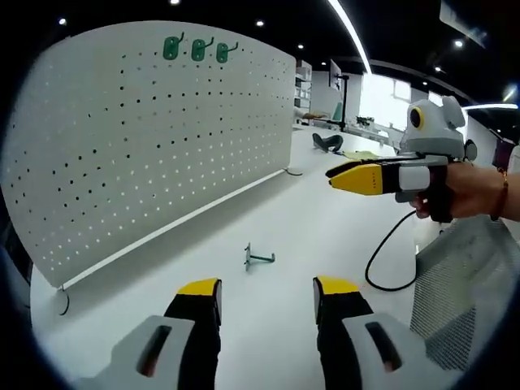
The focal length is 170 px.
Question: What distance is the green hook seen at column 259, row 258 from the camera at (cm)? Answer in a sentence.
Answer: The depth of the green hook seen at column 259, row 258 is 23.5 cm.

Question: What's the range from the camera to the spot at pixel column 189, row 130 (cm)? Answer in a sentence.
Answer: From the viewpoint of this photo, the spot at pixel column 189, row 130 is 25.3 cm away.

Question: The pegboard seen at column 154, row 138 from the smooth white table seen at column 325, row 219, distance (cm)? Answer in a sentence.
Answer: The estimated distance from the smooth white table seen at column 325, row 219 to the pegboard seen at column 154, row 138 is 34.2 cm.

Question: Tell me the depth offset from the pegboard seen at column 154, row 138 to the smooth white table seen at column 325, row 219. (Unit: cm) Answer in a sentence.
Answer: The range offset of the smooth white table seen at column 325, row 219 beyond the pegboard seen at column 154, row 138 is 12.2 cm.

Question: the spot at pixel column 347, row 78 vs the spot at pixel column 297, row 278, which is further away
Answer in a sentence.
Answer: In this photo, of the spot at pixel column 347, row 78 and the spot at pixel column 297, row 278, the more distant one is the spot at pixel column 347, row 78.

Question: Tell me: the spot at pixel column 370, row 85 or the spot at pixel column 288, row 190, which is nearer the camera? Answer in a sentence.
Answer: Out of the spot at pixel column 370, row 85 and the spot at pixel column 288, row 190, closest to the camera is the spot at pixel column 288, row 190.

Question: is the spot at pixel column 290, row 176 nearer to camera compared to the spot at pixel column 169, row 186
Answer: no

